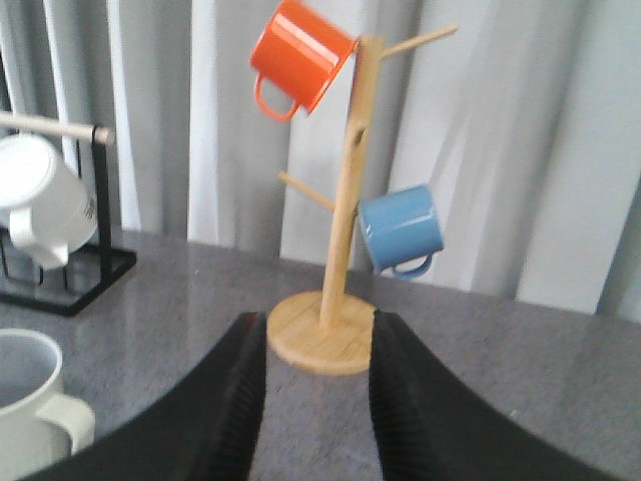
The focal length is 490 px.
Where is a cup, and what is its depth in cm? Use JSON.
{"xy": [301, 50], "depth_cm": 40.9}
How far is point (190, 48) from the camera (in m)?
0.629
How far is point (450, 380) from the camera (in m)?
0.083
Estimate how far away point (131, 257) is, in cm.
62.6
